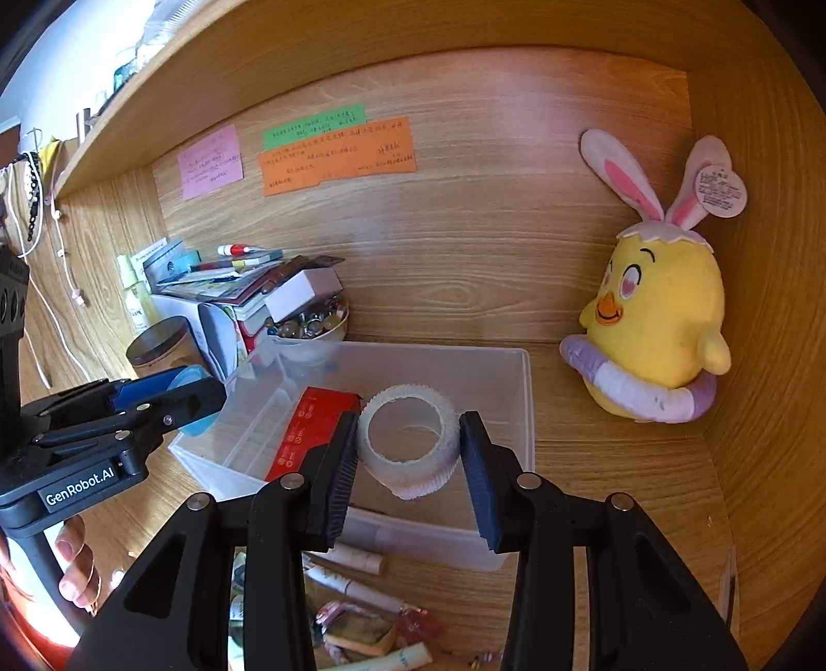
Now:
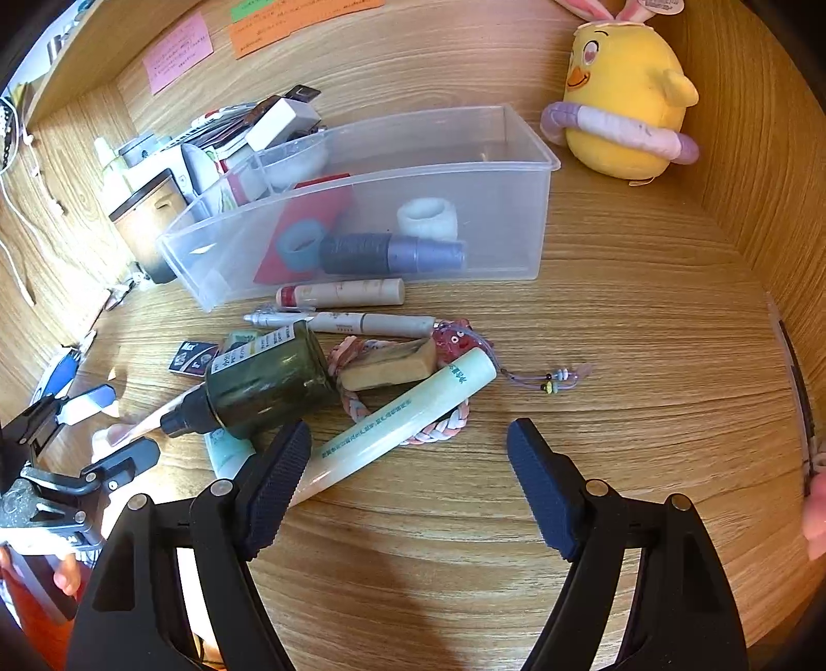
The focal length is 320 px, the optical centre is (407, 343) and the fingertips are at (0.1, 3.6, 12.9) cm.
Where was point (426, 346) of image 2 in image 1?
[388, 636]
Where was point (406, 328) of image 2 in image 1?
[380, 603]
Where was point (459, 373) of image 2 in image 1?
[405, 660]
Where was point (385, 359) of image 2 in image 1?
[357, 639]
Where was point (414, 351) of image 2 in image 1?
[378, 639]
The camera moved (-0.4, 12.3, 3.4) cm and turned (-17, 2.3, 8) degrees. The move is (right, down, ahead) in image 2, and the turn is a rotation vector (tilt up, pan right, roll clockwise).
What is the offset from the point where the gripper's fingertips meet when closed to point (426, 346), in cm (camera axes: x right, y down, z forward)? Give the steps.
Same point in image 1: (388, 636)
Lens distortion: too large to triangulate
Depth by eye ≈ 13.3 cm
Right of the camera = (x − centre x) × depth / focal length = (426 − 407) × 13.3 / 320 = 0.8 cm
Down from the camera = (y − centre y) × depth / focal length = (346 − 343) × 13.3 / 320 = 0.1 cm
From the fingertips = (right, down, depth) − fingertips = (0.8, 0.1, 13.3) − (0.1, 3.6, 12.9) = (0.7, -3.5, 0.4) cm
If I closed now, would that point be between the fingertips? no
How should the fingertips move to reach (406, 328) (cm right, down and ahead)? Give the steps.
Same point in image 1: (380, 603)
Lens distortion: too large to triangulate
Depth by eye ≈ 15.9 cm
Right of the camera = (x − centre x) × depth / focal length = (406 − 407) × 15.9 / 320 = 0.0 cm
Down from the camera = (y − centre y) × depth / focal length = (328 − 343) × 15.9 / 320 = -0.7 cm
From the fingertips = (right, down, depth) − fingertips = (0.0, -0.7, 15.9) − (0.1, 3.6, 12.9) = (-0.1, -4.3, 3.0) cm
If I closed now, would that point be between the fingertips? no
